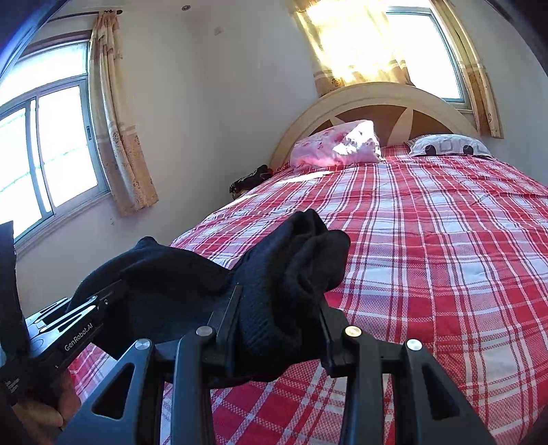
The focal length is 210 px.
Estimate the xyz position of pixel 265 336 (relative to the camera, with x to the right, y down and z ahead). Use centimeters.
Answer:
(-0.4, 4.2, 7.9)

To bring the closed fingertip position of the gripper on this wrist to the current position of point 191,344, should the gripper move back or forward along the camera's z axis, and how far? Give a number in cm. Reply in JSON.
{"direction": "back", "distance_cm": 6.5}

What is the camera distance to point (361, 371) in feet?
0.171

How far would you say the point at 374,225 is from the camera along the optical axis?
15.71 inches

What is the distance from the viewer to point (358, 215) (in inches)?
18.28

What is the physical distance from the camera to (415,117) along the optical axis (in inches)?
42.63

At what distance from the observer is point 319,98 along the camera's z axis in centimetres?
133.5

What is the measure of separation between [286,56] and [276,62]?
10.7 centimetres

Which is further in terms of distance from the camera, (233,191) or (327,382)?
(233,191)

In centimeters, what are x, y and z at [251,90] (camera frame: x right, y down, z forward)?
(-21.6, -128.2, 153.2)

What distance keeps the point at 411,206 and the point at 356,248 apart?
23.8 centimetres

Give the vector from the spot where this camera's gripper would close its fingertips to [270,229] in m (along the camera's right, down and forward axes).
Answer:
(-0.015, -0.049, 0.392)

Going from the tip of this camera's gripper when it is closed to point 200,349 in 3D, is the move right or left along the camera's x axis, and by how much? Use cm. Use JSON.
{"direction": "left", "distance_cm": 2.8}

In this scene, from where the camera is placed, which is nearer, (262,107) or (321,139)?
(321,139)

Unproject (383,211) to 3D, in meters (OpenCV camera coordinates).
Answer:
(0.257, -0.056, 0.451)

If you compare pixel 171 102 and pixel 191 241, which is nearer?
pixel 191 241

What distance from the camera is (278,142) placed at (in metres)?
1.683

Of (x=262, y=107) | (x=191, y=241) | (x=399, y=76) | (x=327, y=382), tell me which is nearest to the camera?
(x=327, y=382)

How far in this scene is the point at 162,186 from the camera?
1368 millimetres

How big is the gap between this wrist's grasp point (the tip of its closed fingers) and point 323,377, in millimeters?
122

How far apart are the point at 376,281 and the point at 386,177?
601 mm

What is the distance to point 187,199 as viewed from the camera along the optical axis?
157.2 centimetres

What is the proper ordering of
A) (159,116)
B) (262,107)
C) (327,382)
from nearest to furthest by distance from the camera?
(327,382) < (159,116) < (262,107)

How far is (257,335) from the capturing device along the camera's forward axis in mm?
80

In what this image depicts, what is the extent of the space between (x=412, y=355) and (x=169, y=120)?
6.192 feet

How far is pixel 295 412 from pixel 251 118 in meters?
1.960

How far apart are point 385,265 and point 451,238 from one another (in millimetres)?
158
